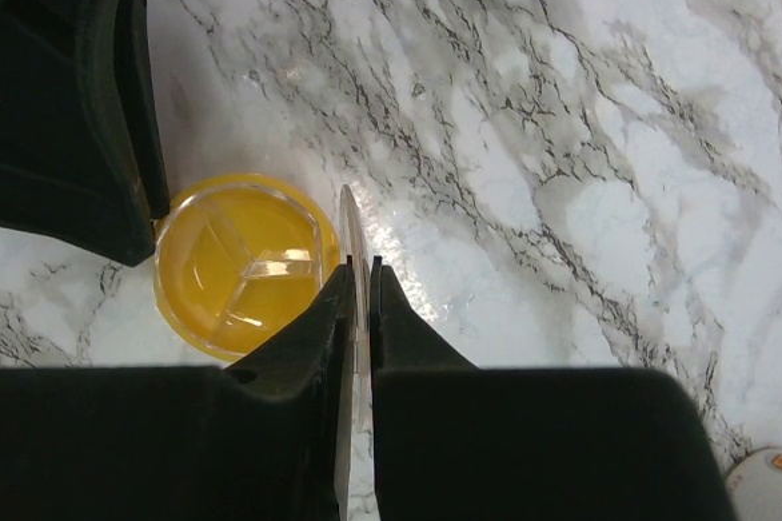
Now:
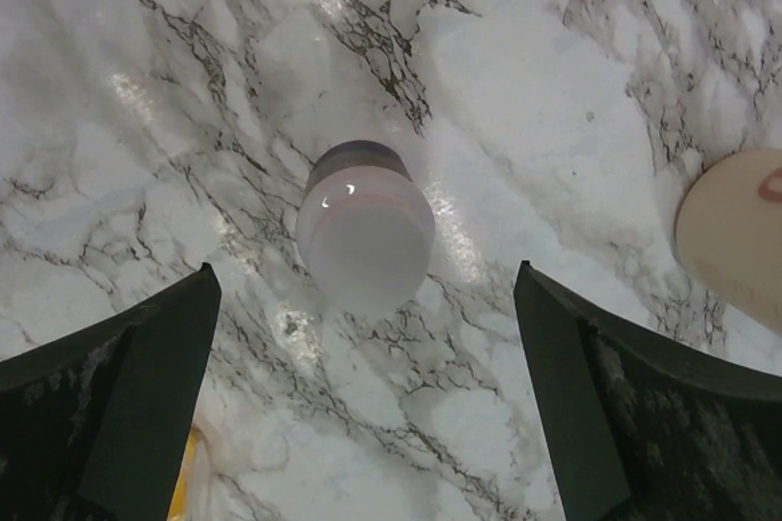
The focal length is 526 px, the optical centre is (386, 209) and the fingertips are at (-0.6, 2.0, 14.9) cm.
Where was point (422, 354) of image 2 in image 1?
[557, 132]
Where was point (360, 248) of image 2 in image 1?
out of view
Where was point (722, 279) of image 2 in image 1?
out of view
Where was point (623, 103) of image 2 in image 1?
out of view
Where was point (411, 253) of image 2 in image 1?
out of view
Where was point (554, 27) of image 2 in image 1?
out of view
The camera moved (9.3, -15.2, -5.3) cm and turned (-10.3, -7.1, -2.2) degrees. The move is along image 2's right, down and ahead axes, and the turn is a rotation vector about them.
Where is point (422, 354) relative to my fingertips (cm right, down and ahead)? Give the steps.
In image 1: (557, 132)
Lens distortion: small
Without the rotation = (557, 132) rotated by (10.3, 7.1, 2.2) degrees = (647, 34)
Shift in y = 34 - 354 = -320 px
Pixels from centre = 34 - 209 = -175 px
Depth = (focal length * move down - pixels from centre * move ahead) / shift = (526 * (-15.2) - (-175) * (-5.3)) / (-320) = (-7995.2 - 927.5) / (-320) = -8922.7 / (-320) = 27.9 cm
Right of the camera = (x - centre x) * depth / focal length = (422 - 386) * 27.9 / 526 = 1.9 cm
Down from the camera = (y - centre y) * depth / focal length = (354 - 209) * 27.9 / 526 = 7.7 cm
Offset = (right, down, depth) - fingertips = (1.9, 7.7, 27.9) - (-0.6, 2.0, 14.9) = (2.5, 5.7, 13.0) cm
Would the fingertips close on that exact spot? no
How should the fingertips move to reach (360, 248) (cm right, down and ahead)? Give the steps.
In image 1: out of view, so can't triangulate
Depth by eye ~ 16.6 cm
Right of the camera = (x - centre x) * depth / focal length = (360 - 386) * 16.6 / 526 = -0.8 cm
Down from the camera = (y - centre y) * depth / focal length = (248 - 209) * 16.6 / 526 = 1.2 cm
Offset = (right, down, depth) - fingertips = (-0.8, 1.2, 16.6) - (-0.6, 2.0, 14.9) = (-0.2, -0.8, 1.7) cm
Would the fingertips close on that exact spot? no
